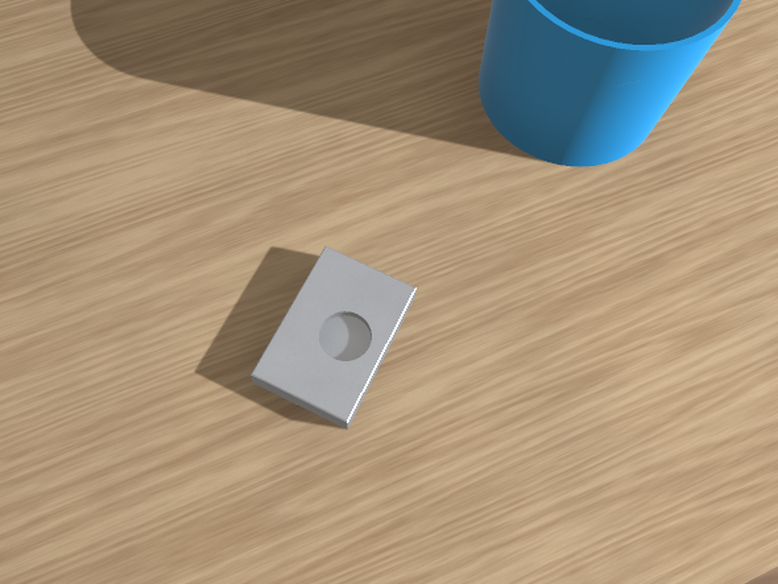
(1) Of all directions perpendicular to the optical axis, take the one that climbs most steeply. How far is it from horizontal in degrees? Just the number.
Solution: 24
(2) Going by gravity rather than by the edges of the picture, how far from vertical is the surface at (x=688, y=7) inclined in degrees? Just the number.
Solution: 3
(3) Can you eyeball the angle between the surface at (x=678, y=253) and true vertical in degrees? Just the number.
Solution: 90
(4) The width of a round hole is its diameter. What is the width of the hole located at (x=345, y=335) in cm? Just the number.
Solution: 2
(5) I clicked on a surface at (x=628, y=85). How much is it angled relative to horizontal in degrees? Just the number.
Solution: 87
